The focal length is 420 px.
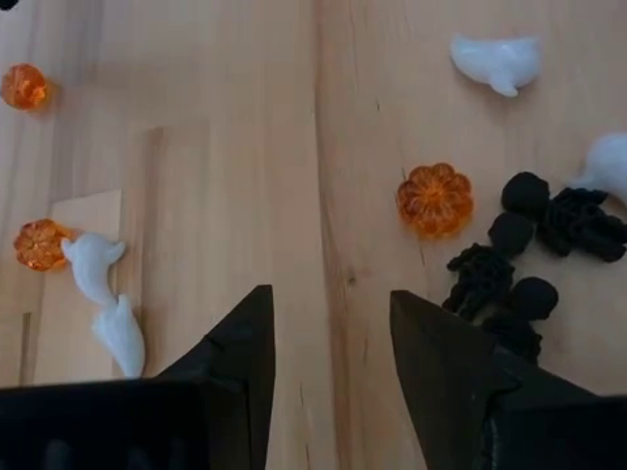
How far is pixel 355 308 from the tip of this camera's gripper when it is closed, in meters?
0.031

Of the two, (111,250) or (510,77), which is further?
(111,250)

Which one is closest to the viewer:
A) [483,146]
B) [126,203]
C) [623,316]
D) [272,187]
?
[623,316]

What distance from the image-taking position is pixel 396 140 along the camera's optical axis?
0.485ft

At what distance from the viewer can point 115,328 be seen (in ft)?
0.522

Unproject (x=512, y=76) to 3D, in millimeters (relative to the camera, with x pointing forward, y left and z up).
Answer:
(128, -61, 48)

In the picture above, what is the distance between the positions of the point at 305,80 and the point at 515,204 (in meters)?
0.092

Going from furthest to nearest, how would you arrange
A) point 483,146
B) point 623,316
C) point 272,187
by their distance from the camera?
point 272,187 → point 483,146 → point 623,316

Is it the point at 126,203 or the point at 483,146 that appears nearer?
the point at 483,146

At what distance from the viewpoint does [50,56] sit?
225mm

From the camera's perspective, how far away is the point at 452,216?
5.05 inches

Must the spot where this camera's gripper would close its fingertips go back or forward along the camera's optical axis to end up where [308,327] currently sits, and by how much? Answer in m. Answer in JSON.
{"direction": "forward", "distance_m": 0.035}

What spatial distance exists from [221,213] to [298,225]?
0.110 ft

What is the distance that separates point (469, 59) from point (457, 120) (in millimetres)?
19

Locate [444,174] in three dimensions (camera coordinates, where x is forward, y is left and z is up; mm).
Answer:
(131, -41, 19)

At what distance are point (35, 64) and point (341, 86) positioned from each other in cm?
17.8

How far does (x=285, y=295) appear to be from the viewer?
5.90 inches

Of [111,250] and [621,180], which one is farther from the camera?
[111,250]

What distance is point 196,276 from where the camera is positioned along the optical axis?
0.539 feet

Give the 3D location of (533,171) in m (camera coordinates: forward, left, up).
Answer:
(0.130, -0.068, 0.020)

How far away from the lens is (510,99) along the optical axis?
137 mm

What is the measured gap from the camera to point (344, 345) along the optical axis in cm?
13.9

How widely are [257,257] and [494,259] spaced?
0.081 m

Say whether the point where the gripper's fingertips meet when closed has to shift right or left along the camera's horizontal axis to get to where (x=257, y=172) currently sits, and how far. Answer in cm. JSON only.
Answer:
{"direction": "left", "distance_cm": 3.3}

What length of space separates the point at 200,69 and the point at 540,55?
5.26 inches

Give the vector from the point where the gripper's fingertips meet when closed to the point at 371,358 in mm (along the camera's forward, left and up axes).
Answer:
(26, -7, -19)

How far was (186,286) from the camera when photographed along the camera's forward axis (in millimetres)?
165
